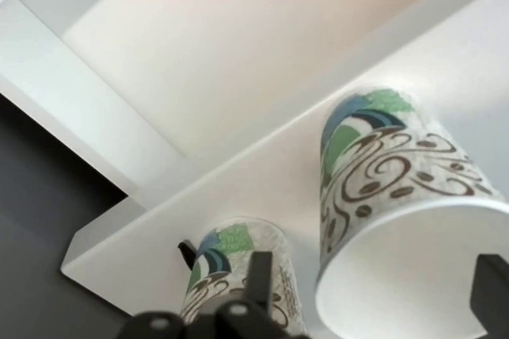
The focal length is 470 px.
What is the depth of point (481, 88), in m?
0.254
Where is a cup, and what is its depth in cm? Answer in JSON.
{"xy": [415, 213], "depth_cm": 15.7}
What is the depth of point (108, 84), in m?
0.396
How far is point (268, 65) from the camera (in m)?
0.390
